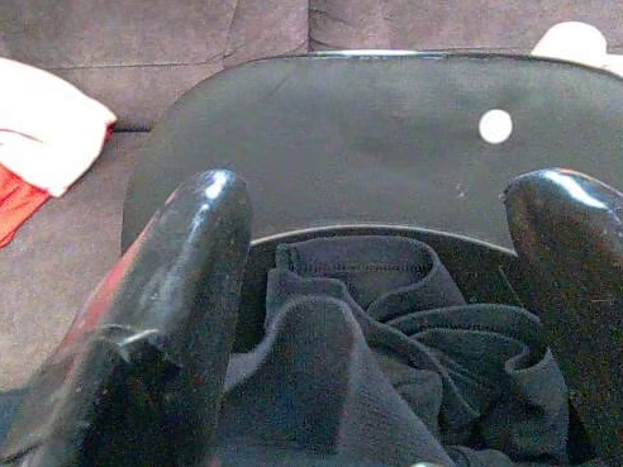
point column 524, row 237 / point column 619, row 342 distance (centimeters) = 3.1
point column 128, row 22 camera depth (centimeters) = 93.3
point column 41, row 276 z-depth (centimeters) = 71.1
extra camera distance point column 246, row 32 compared to point column 524, row 237 (centimeters) = 82.6
point column 70, row 296 camera distance (centimeters) = 68.8
more remote of point column 619, row 342 and point column 490, row 124 = point column 490, row 124
Euclidean point column 41, row 276–point column 128, row 22 (centimeters) = 50.3
